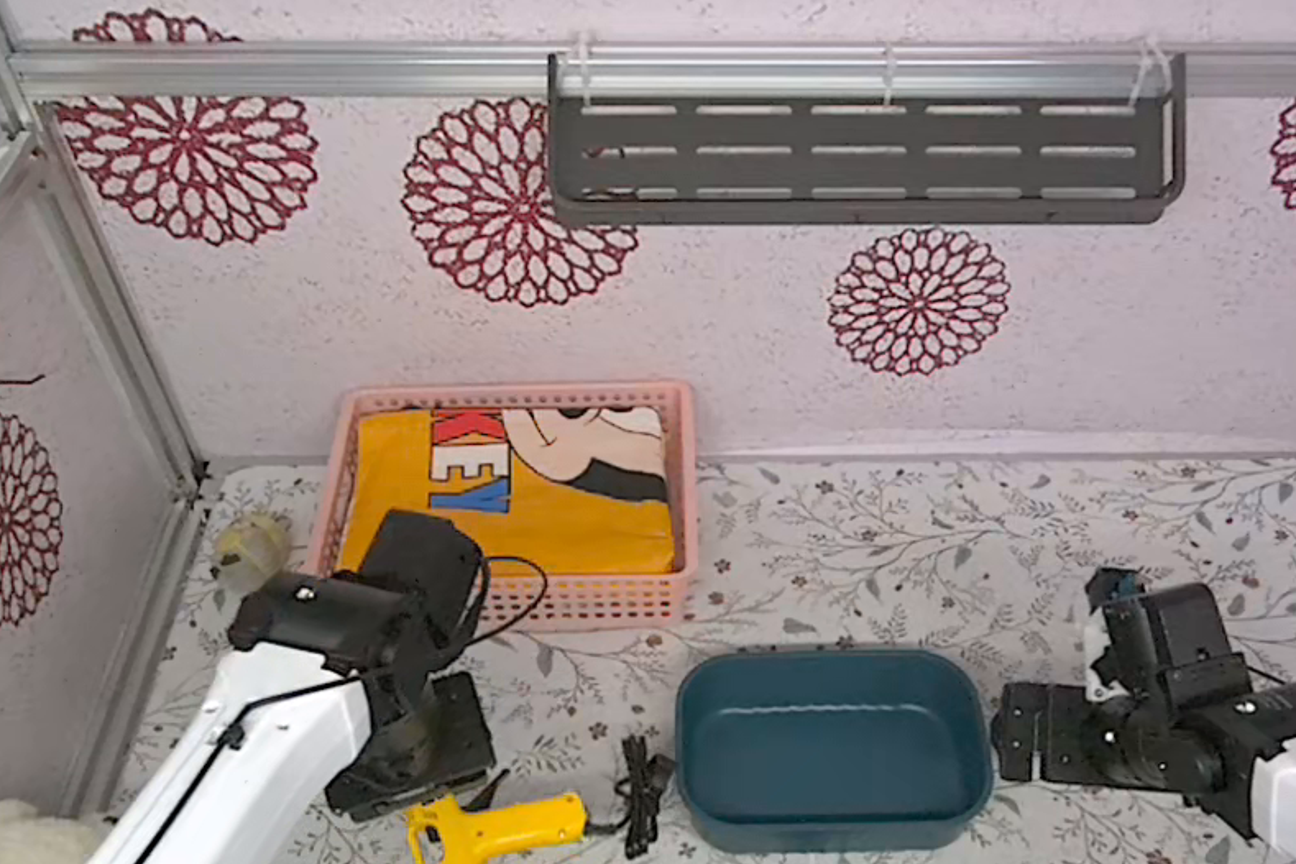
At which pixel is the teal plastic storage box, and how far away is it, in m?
(772, 749), 1.031 m
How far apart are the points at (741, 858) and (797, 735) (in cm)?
12.1
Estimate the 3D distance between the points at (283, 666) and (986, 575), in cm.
74.9
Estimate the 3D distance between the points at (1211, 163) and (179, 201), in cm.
88.9
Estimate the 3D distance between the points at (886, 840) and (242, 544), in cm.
62.2
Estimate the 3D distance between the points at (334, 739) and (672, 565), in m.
0.530
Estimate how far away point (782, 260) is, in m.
1.115
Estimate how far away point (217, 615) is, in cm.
112.7
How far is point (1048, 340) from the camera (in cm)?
119.2
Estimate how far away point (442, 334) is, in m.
1.162
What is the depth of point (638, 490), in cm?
112.1
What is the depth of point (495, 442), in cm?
115.2
